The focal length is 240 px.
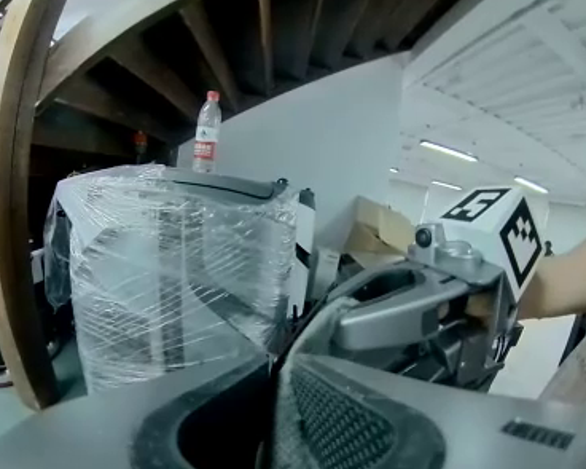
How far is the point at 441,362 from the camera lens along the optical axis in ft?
0.574

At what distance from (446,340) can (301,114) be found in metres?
1.938

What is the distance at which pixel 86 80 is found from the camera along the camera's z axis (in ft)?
2.201

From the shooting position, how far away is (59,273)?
54.7cm

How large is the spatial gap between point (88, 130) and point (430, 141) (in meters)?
4.594

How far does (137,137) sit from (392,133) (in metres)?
1.922

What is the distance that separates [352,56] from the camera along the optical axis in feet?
5.508

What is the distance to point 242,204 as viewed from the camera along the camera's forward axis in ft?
1.831

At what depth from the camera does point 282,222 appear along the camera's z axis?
2.073ft

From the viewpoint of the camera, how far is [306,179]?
1.933 meters

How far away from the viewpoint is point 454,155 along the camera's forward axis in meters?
3.986

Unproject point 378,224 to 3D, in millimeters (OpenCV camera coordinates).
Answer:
(534, -66, 1474)

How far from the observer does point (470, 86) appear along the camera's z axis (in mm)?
2150

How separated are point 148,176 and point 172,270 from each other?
233 mm

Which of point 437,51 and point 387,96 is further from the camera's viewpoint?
point 387,96

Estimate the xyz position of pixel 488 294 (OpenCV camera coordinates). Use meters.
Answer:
(0.140, 0.042, 0.145)

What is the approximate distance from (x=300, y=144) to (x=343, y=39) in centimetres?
82.2

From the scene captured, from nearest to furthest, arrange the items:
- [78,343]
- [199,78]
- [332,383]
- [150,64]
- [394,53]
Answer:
[332,383] < [78,343] < [150,64] < [199,78] < [394,53]

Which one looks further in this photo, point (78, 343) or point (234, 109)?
point (234, 109)

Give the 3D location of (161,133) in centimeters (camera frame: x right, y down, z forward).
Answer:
(-89.7, -70.9, 145.6)

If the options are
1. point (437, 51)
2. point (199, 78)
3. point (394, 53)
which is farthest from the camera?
point (394, 53)

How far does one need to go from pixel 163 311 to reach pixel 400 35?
220.9cm

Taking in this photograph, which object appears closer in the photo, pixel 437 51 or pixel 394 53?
pixel 437 51
